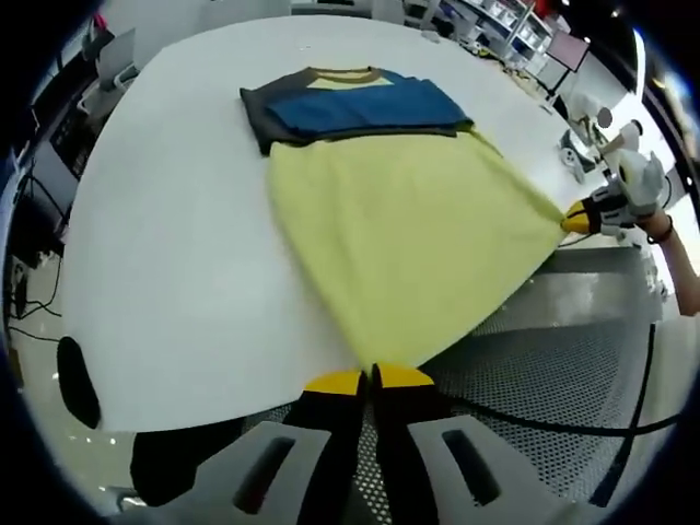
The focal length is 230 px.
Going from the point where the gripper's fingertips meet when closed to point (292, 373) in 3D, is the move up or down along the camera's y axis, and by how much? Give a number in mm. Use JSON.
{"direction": "down", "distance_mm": 31}

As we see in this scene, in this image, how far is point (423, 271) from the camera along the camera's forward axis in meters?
0.182

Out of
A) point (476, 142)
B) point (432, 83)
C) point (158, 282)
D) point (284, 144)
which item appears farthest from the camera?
point (432, 83)

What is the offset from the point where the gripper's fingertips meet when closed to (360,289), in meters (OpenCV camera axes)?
(0.006, -0.032, 0.037)

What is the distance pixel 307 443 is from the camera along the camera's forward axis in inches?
2.06

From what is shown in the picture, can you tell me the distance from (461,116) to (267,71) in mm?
338

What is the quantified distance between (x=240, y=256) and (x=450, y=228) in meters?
0.189

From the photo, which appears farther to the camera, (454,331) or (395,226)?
(395,226)

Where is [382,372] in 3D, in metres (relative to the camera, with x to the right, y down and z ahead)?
(0.012, 0.049, 0.094)

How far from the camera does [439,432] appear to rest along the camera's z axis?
0.174 ft

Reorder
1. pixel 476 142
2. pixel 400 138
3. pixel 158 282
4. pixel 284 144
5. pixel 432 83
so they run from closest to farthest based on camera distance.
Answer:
pixel 158 282 < pixel 284 144 < pixel 400 138 < pixel 476 142 < pixel 432 83

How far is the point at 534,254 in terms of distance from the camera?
212 mm

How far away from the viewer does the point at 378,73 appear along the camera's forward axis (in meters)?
0.321

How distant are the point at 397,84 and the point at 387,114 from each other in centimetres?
12.7

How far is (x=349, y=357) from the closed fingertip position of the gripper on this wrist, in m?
0.046

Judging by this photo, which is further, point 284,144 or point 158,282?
point 284,144

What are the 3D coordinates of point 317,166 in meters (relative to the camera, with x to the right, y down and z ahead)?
(-0.037, -0.094, 0.212)

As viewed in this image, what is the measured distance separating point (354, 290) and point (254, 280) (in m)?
0.080

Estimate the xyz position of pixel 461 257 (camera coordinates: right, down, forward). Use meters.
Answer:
(0.095, -0.004, 0.195)

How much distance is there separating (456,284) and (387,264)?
0.208ft

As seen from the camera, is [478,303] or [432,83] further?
[432,83]

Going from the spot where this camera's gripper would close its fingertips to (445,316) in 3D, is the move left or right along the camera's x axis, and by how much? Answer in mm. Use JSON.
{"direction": "right", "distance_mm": 73}

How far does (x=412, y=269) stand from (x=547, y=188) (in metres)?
0.407

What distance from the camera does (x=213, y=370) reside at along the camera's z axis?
13.9cm

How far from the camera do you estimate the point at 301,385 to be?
0.151 m

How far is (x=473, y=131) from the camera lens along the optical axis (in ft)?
1.017

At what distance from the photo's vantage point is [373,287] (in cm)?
16.5
